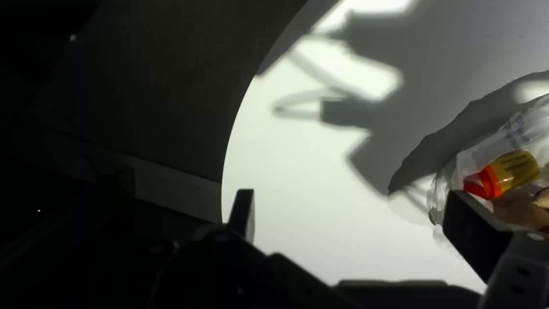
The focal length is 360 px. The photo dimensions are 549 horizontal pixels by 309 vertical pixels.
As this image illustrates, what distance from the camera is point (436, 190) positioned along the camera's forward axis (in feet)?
1.632

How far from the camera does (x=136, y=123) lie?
1575mm

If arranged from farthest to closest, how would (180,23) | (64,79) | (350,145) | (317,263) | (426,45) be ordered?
(64,79) > (180,23) > (317,263) > (350,145) > (426,45)

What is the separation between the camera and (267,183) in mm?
579

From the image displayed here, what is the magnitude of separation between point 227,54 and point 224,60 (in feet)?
0.083

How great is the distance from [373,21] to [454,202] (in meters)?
0.340

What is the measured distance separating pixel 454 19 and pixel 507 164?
0.606 ft

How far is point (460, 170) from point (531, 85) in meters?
0.127

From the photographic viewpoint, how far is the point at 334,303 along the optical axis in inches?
3.07

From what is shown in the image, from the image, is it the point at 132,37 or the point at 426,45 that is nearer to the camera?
the point at 426,45

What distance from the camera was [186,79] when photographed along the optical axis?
141.6 cm

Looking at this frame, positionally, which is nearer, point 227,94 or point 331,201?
point 331,201

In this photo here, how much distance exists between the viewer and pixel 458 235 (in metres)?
0.146

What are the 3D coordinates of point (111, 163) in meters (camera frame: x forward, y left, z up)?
(1.711, 0.773, -0.042)

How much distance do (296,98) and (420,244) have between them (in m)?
0.298

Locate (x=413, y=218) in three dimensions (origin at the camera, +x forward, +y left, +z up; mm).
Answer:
(535, -210, -97)

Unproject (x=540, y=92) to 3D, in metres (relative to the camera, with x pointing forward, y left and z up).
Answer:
(0.417, -0.317, 0.074)

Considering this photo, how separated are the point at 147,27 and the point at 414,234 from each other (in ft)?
4.054

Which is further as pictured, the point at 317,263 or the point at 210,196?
the point at 210,196

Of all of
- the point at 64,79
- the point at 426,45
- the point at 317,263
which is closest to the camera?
the point at 426,45

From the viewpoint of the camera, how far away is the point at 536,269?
9.0 cm

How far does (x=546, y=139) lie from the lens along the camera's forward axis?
40.4cm

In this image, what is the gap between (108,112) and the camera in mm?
1590
